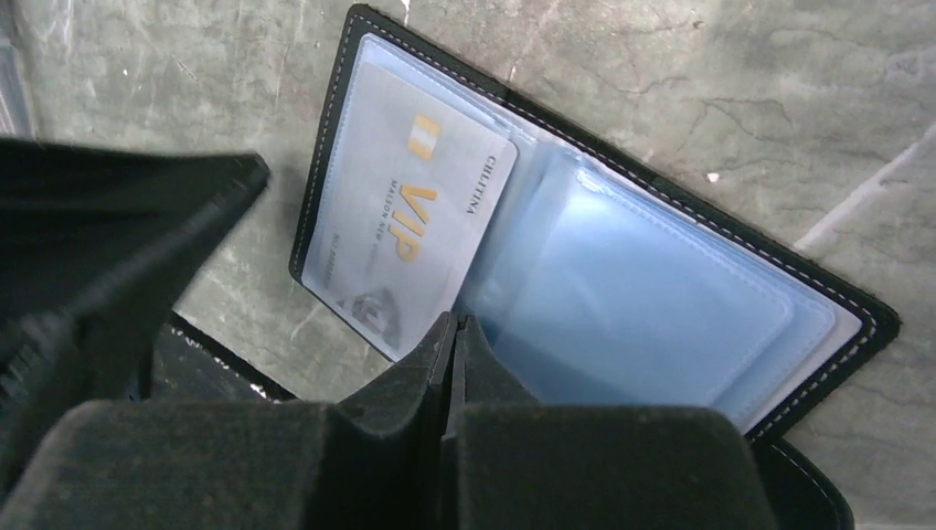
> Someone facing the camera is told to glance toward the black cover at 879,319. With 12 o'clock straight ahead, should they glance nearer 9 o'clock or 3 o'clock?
9 o'clock
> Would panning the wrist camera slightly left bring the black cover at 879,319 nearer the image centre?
no
